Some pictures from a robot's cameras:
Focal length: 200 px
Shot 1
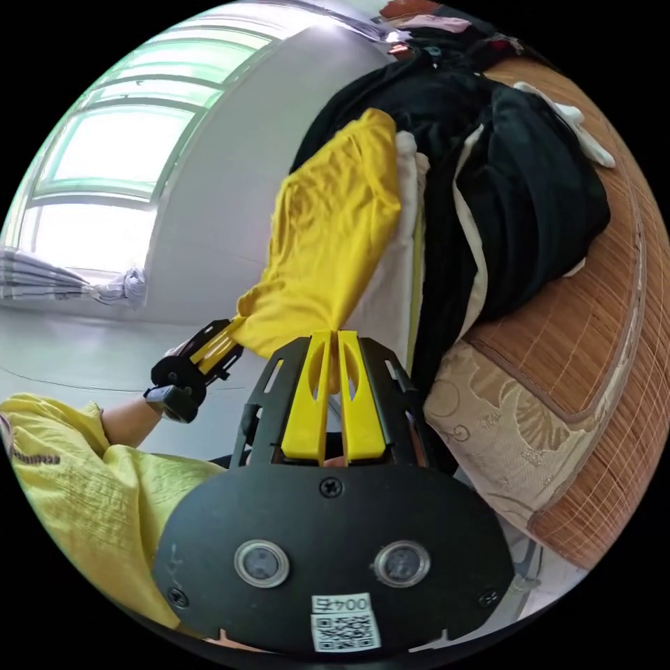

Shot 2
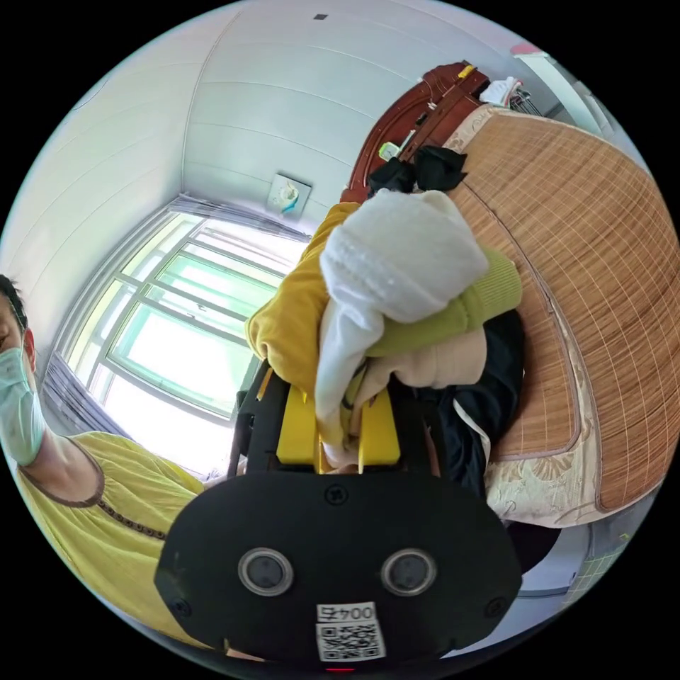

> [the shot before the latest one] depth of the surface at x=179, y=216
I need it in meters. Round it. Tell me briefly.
Depth: 0.69 meters.
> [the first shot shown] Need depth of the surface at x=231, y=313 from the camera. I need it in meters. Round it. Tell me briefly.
Depth: 1.17 meters.
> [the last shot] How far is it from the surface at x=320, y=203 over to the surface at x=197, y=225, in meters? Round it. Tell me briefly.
1.33 meters
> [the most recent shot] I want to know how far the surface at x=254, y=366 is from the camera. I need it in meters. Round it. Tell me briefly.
Looks like 1.43 meters.
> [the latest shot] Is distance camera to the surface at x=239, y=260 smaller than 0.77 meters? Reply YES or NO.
NO
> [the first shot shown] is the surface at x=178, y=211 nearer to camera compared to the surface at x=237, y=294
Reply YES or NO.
YES
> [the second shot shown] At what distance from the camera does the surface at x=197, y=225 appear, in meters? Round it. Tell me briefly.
1.57 meters from the camera.
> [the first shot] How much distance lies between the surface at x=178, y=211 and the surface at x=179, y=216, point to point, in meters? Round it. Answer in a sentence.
They're about 0.03 meters apart.
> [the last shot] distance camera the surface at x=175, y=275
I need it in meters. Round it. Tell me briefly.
About 1.36 meters.
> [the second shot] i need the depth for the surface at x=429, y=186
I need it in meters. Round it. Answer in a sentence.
Its depth is about 0.75 meters.
